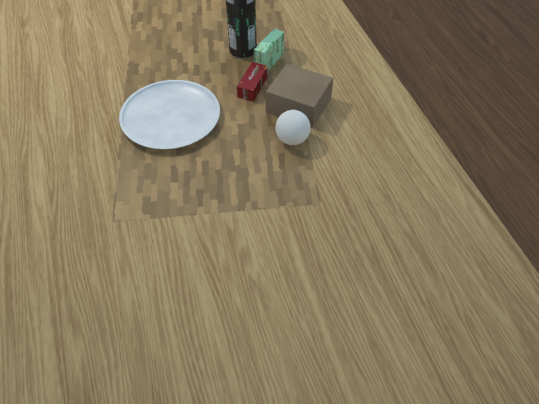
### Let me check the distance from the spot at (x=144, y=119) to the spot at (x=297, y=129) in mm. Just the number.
272

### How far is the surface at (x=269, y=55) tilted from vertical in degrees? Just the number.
0

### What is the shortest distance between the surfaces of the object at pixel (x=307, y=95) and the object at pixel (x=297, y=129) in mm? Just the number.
11

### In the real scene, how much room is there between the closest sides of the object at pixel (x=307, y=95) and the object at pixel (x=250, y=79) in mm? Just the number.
32

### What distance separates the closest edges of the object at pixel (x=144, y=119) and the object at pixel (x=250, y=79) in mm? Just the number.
39

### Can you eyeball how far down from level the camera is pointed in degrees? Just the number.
52

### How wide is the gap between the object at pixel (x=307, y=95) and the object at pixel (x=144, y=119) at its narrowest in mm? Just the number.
79

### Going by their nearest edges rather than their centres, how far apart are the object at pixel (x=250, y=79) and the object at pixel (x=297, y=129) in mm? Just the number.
87

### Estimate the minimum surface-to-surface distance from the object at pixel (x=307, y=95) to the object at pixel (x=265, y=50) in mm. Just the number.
48

